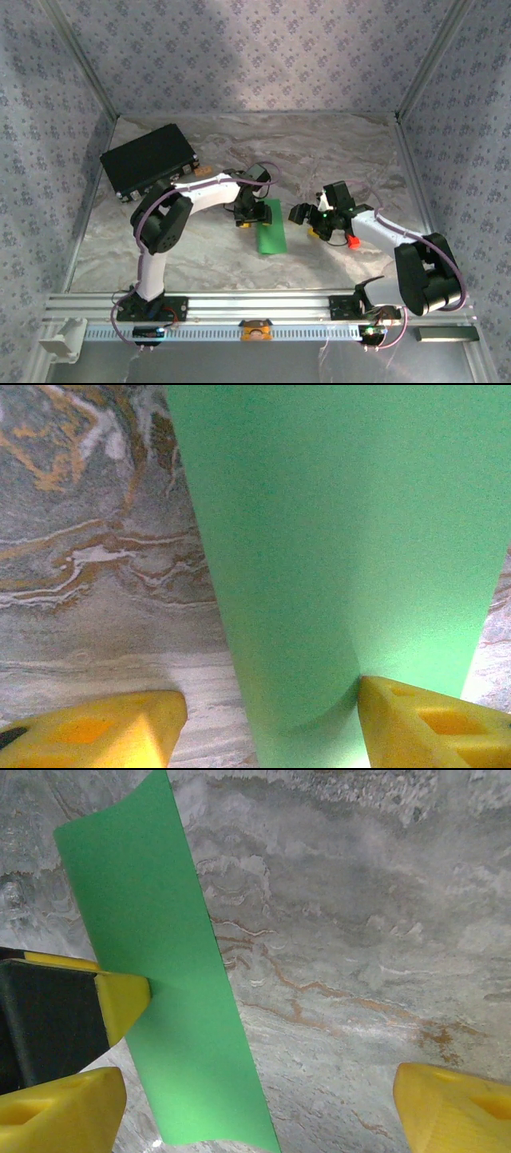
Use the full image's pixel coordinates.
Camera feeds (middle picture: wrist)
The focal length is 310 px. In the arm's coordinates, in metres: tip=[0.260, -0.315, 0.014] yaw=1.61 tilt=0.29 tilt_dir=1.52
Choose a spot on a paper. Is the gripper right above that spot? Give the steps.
Paper: at (335, 529)
Where the gripper would land: (264, 694)
Offset right in the picture ≈ 0.016 m
Offset up in the picture ≈ 0.051 m
Picture right, in the arm's axes = (cos(yaw), sin(yaw)) = (cos(1.61), sin(1.61)) = (-0.039, 0.999)
Picture up, in the arm's axes = (-sin(yaw), cos(yaw)) = (-0.999, -0.039)
Move = offset right × picture right + offset up × picture up = 0.016 × (-0.039, 0.999) + 0.051 × (-0.999, -0.039) = (-0.052, 0.014) m
New position = tip + move = (0.260, -0.315) + (-0.052, 0.014) = (0.208, -0.301) m
Distance to move = √((-0.052)² + 0.014²) = 0.054 m
Lined up (within 0.02 m)? 0.054 ≥ 0.02, so no
